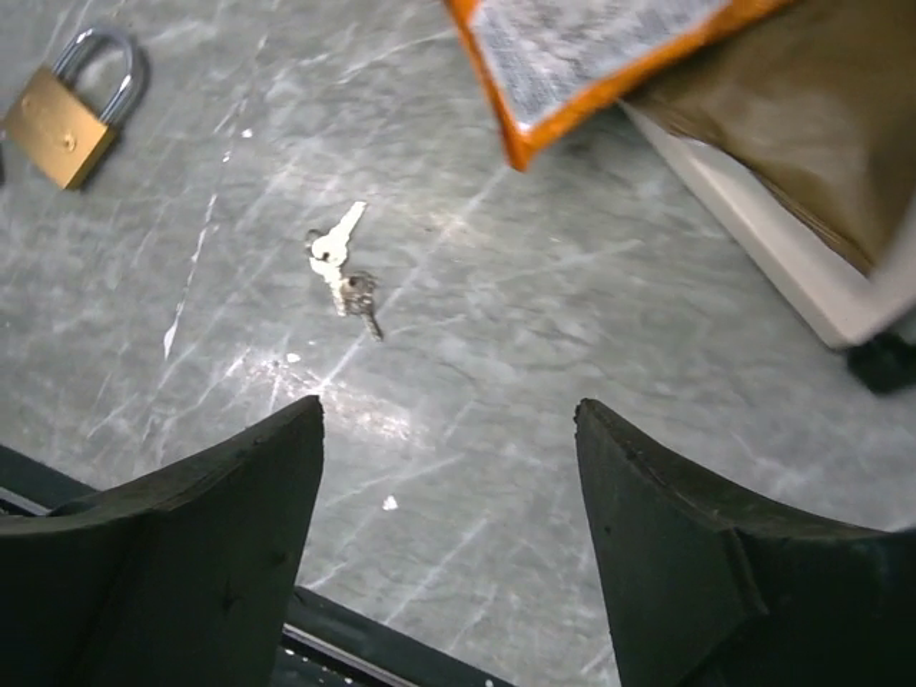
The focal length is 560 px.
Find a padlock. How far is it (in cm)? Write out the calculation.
Pixel: (49, 122)
Endpoints: (33, 161), (128, 35)
Apparent size = √((128 - 33)² + (161 - 35)²) = 158 px
Actual size ≈ 10.1 cm
Depth = focal length · actual size / apparent size = 560 · 10.1 / 158 = 35.8 cm
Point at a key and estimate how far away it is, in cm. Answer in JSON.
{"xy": [358, 286], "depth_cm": 33.7}
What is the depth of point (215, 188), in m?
0.35
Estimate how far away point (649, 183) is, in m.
0.31
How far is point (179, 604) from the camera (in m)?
0.08
